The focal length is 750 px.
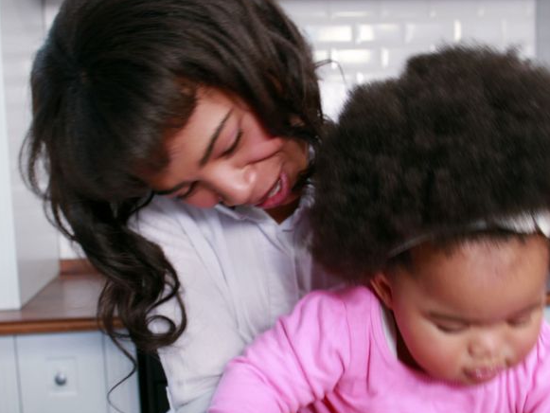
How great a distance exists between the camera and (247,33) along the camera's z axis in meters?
1.00

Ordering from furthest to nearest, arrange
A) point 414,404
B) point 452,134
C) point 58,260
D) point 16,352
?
1. point 58,260
2. point 16,352
3. point 414,404
4. point 452,134

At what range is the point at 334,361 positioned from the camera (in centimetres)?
94

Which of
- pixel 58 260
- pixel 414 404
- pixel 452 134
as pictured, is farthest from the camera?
pixel 58 260

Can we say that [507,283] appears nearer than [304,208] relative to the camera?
Yes

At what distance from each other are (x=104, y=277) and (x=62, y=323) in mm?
555

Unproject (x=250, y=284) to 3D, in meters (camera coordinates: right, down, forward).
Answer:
(-0.04, 0.13, 1.22)

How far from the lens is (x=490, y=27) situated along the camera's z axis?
2443mm

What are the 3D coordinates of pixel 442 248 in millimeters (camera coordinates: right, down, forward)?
(182, 46, 816)

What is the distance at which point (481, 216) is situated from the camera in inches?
30.8

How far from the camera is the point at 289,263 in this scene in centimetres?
123

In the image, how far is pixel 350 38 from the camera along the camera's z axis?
239 centimetres

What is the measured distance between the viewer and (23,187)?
191 cm

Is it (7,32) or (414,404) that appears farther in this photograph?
(7,32)

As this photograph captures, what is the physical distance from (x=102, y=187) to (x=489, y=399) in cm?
59

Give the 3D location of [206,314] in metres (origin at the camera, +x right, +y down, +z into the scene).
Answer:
(-0.11, 0.17, 1.16)

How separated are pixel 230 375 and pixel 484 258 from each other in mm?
351

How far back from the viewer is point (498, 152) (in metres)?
0.76

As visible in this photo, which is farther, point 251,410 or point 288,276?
point 288,276

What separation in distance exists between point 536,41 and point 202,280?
1711mm

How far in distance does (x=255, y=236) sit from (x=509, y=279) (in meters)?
0.51

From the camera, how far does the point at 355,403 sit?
974mm

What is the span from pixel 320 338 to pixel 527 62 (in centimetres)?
41
